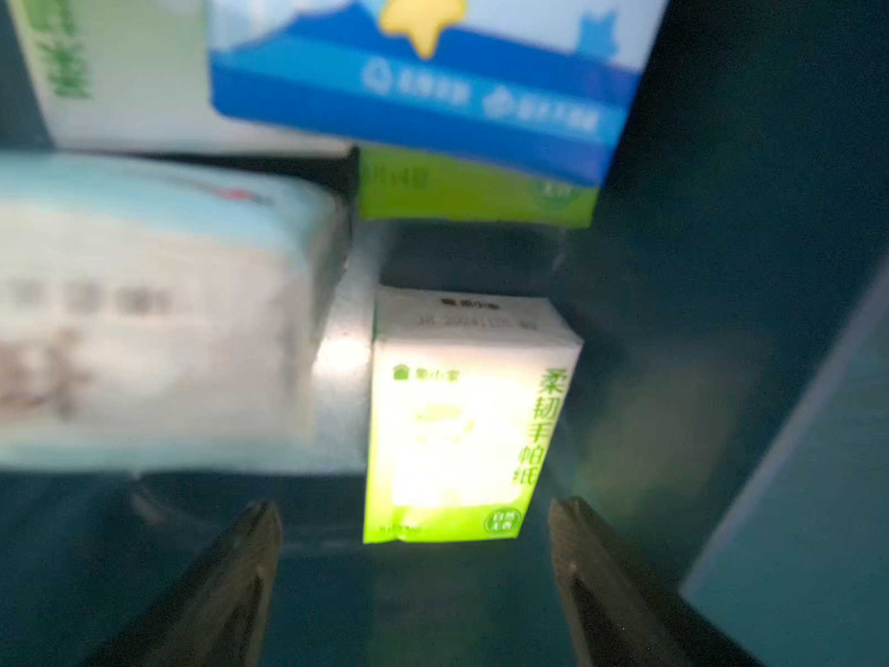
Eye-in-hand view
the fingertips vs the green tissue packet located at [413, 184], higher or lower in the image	lower
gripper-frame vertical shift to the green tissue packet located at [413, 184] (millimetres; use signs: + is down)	-77
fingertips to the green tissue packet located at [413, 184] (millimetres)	78
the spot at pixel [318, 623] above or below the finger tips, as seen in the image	below
